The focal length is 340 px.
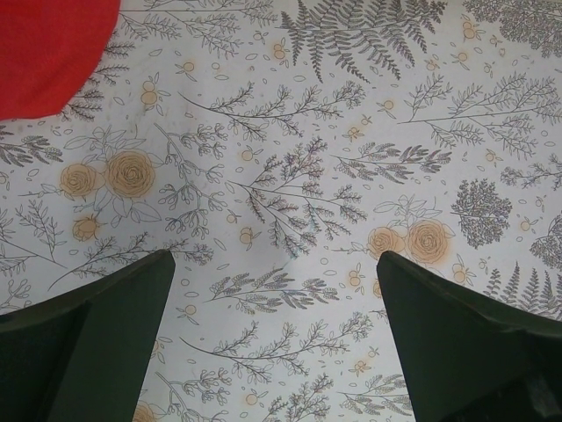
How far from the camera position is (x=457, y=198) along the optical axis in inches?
12.10

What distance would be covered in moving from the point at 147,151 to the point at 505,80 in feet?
1.091

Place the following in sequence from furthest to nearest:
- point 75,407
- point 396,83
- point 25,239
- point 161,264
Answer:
point 396,83 → point 25,239 → point 161,264 → point 75,407

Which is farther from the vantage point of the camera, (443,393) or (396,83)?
(396,83)

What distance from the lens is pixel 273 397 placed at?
28.1cm

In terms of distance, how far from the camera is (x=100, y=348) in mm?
91

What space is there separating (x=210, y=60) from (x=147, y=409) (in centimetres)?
29.1

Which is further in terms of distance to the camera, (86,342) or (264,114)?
(264,114)

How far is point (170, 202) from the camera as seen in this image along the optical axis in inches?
10.98

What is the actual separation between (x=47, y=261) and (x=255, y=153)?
7.32 inches

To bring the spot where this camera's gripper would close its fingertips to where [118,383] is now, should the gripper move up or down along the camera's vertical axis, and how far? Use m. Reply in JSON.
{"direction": "down", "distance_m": 0.032}

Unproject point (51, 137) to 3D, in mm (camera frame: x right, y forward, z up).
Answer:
(-186, 270, 63)

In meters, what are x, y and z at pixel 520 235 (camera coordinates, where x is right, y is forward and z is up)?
(0.220, 0.313, -0.018)

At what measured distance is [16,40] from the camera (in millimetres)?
244

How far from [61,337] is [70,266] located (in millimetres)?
227

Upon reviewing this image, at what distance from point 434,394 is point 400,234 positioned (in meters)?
0.213

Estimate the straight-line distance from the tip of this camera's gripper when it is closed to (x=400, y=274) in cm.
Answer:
5.3

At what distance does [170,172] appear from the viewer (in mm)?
280

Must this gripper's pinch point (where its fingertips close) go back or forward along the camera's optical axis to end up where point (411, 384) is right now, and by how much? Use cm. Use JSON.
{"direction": "back", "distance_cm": 3.5}

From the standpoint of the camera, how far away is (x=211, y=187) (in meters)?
0.283

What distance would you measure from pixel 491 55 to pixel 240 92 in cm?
23.9

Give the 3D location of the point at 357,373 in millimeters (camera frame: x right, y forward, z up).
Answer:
(64, 290, -134)

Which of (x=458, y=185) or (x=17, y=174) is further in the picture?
(x=458, y=185)

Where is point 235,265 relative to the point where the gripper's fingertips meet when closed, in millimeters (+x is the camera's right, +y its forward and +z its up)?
(-35, 133, -23)

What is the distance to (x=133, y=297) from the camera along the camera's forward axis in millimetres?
111

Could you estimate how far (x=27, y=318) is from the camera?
76 millimetres

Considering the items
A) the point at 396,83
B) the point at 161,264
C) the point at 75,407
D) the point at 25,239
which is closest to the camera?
the point at 75,407
